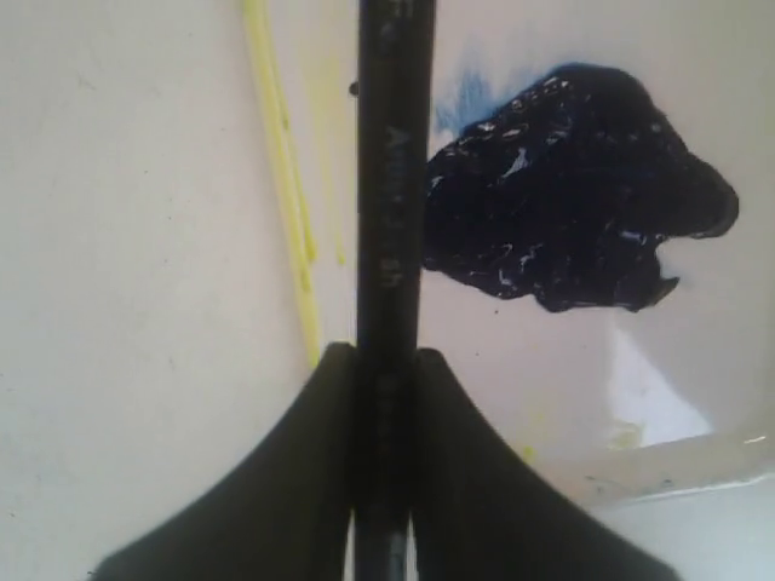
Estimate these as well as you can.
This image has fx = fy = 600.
width across the dark blue paint blob @ x=558, y=193 = 9 cm
camera depth of the dark blue paint blob @ x=558, y=193 = 21 cm
